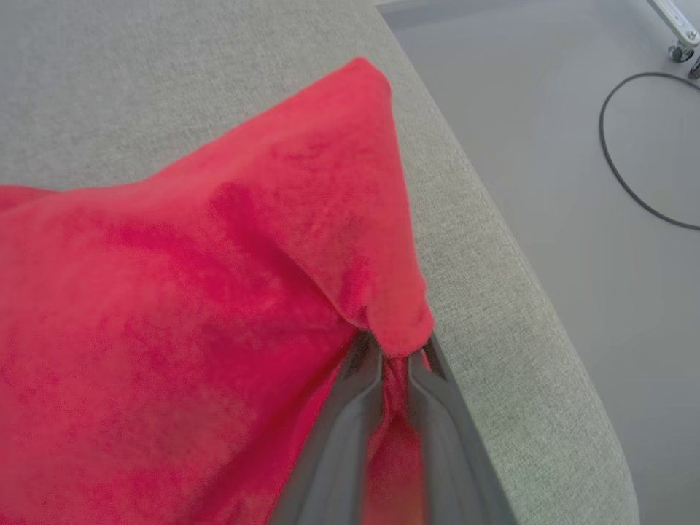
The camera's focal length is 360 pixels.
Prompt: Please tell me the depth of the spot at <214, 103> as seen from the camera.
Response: Around 0.231 meters.

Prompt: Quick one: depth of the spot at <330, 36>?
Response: Somewhere near 0.264 meters.

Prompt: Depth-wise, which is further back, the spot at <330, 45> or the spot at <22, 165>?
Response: The spot at <330, 45> sits farther back.

